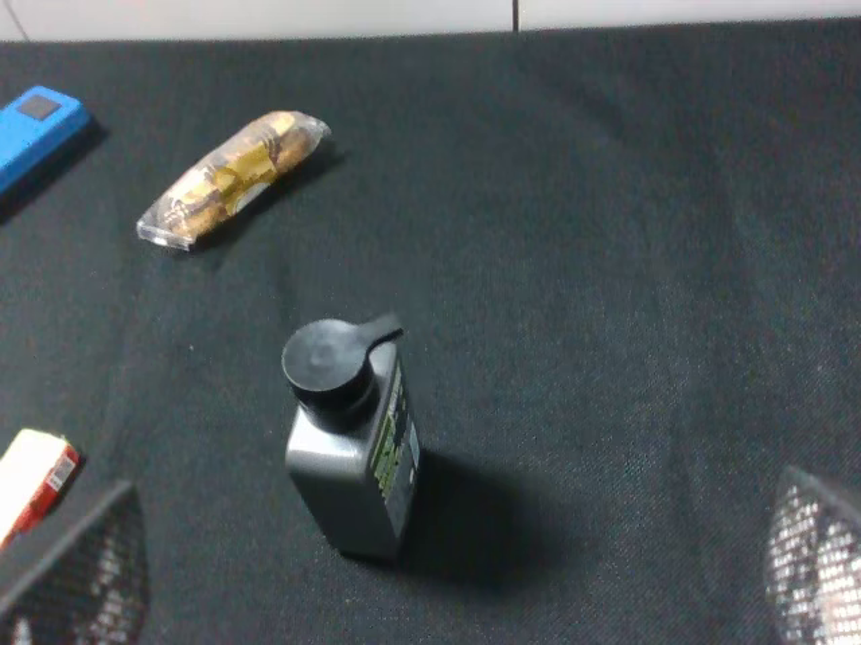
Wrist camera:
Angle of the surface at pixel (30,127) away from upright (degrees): 88 degrees
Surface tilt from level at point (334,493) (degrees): 89 degrees
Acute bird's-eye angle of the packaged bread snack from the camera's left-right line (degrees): 41 degrees
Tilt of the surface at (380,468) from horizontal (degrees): 89 degrees
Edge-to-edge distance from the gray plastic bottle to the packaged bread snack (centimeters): 20.3 centimeters
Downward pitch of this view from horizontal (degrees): 53 degrees
